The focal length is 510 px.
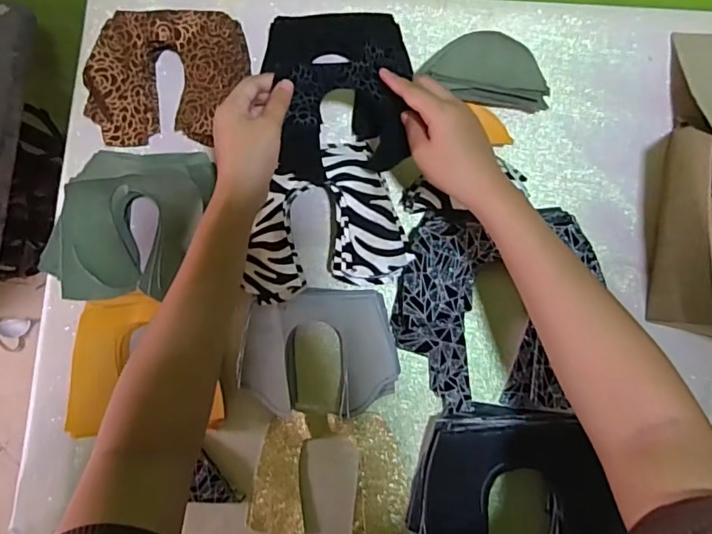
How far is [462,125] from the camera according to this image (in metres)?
0.414

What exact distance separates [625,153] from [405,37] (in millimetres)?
258

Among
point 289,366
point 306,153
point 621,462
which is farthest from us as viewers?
point 289,366

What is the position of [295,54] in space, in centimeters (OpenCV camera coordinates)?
(-6.3, -22.1, 51.4)

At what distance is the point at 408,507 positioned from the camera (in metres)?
0.519

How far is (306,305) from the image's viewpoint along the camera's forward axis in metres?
0.521

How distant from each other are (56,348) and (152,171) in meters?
0.230

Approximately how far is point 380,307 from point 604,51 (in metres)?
0.358

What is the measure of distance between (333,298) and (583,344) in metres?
0.236

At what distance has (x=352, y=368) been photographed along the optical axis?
51.3 centimetres

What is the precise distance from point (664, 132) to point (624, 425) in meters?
0.334

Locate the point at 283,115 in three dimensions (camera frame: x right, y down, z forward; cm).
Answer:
(-6.1, -12.7, 41.7)

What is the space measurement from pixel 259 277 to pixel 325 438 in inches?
7.06

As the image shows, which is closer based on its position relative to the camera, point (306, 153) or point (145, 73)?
point (306, 153)

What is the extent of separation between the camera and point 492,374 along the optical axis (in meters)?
0.530

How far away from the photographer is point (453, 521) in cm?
51.5

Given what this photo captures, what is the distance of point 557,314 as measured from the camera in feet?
1.241

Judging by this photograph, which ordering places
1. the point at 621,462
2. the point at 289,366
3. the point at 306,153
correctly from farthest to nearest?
the point at 289,366
the point at 306,153
the point at 621,462

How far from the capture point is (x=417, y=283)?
1.661ft

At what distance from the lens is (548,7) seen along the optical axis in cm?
53.8

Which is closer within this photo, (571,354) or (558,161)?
(571,354)

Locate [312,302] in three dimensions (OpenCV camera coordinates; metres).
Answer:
(-0.046, 0.036, 0.520)
